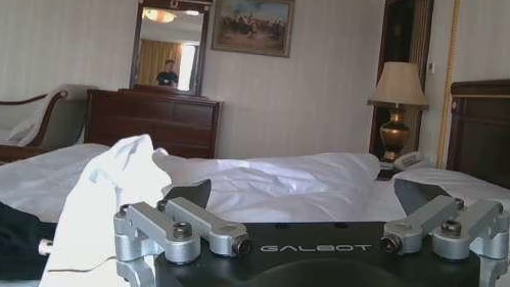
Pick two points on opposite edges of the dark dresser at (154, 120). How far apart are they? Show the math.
Physical span ≈ 111.8 cm
Edge pixels: (88, 111), (216, 130)
Span in the image = √((216 − 88)² + (130 − 111)²) = 129 px
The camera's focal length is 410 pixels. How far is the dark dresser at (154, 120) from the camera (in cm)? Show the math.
Depth = focal length × physical span / span in the image = 410 × 111.8 / 129 = 355.3 cm
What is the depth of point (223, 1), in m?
4.02
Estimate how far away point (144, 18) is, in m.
3.92
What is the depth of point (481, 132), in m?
2.11
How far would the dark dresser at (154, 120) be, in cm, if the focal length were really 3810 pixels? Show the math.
Depth = focal length × physical span / span in the image = 3810 × 111.8 / 129 = 3302.0 cm
